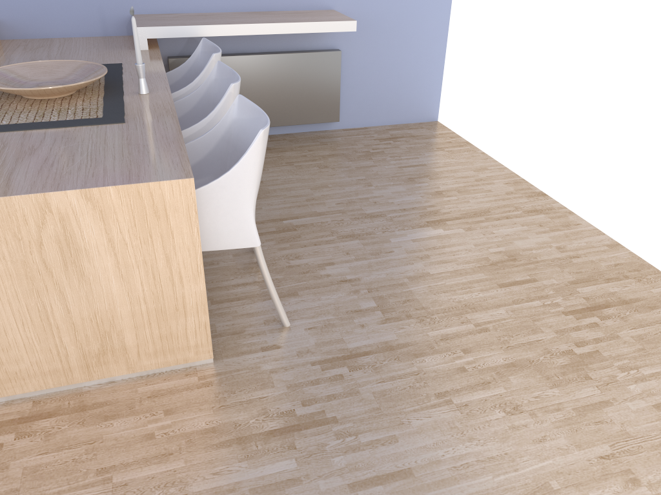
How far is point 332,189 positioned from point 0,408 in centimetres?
205

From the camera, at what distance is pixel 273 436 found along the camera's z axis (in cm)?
177

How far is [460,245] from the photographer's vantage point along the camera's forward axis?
282 centimetres

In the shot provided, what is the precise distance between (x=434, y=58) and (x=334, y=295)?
255 cm

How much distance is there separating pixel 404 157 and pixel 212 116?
1.75m

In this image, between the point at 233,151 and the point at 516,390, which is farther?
the point at 233,151

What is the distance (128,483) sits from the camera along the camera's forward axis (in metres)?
1.62

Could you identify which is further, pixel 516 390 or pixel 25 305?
pixel 516 390

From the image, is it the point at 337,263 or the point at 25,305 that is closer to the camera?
the point at 25,305

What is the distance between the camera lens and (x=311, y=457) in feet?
5.59

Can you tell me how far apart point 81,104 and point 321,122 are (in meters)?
2.11

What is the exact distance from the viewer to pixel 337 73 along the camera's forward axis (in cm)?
401

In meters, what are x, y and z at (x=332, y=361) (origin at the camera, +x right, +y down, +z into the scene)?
(0.01, 0.41, 2.07)

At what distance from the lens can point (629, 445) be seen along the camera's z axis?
1768mm

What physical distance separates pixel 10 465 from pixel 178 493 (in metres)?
0.51

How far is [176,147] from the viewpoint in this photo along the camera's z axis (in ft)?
6.26

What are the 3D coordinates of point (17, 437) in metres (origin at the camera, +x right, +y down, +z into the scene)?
(-0.95, 0.58, 1.75)

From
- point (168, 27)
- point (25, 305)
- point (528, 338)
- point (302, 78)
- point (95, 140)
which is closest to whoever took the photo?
point (25, 305)

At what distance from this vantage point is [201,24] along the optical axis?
325 centimetres

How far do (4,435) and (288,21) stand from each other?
2.65 metres

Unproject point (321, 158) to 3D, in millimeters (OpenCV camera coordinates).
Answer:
(-62, -592, 3790)

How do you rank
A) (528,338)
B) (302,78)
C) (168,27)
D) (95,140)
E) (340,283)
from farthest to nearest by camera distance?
(302,78), (168,27), (340,283), (528,338), (95,140)

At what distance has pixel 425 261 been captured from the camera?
2686 millimetres
